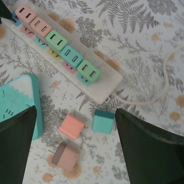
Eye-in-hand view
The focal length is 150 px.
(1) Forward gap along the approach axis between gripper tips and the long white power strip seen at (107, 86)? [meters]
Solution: 0.128 m
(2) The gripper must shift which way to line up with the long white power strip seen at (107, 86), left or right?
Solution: right
